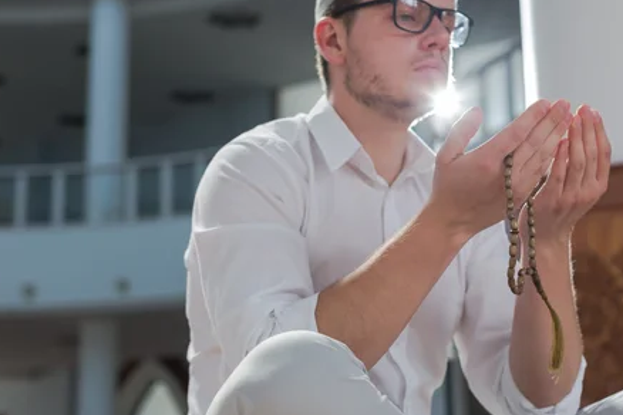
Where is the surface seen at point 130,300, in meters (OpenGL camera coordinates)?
(-2.12, -1.09, -11.59)

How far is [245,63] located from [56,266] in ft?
15.1

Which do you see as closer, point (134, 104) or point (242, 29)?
point (242, 29)

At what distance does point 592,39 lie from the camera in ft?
10.8

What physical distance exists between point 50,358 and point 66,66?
4691 mm

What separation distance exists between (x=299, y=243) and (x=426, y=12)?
470 millimetres

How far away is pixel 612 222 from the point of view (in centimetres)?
333

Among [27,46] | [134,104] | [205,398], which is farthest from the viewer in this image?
[134,104]

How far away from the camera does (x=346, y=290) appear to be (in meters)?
1.40

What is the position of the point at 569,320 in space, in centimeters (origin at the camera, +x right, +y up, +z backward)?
(42, -19, -161)

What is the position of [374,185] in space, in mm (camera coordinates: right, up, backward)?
(115, 40, -1794)

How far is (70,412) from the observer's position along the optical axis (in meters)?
17.4

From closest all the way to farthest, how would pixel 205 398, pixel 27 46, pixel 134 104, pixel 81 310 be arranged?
pixel 205 398 → pixel 81 310 → pixel 27 46 → pixel 134 104

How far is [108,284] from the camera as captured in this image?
1170 centimetres

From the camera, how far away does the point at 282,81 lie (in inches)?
614

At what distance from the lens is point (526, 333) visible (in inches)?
63.1

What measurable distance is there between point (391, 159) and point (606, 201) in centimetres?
173

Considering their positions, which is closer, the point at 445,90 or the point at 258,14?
the point at 445,90

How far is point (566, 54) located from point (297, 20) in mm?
10042

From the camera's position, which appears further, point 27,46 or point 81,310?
point 27,46

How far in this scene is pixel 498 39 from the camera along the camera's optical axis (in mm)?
13315

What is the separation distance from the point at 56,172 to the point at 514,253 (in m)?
11.5

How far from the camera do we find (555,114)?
1337 mm
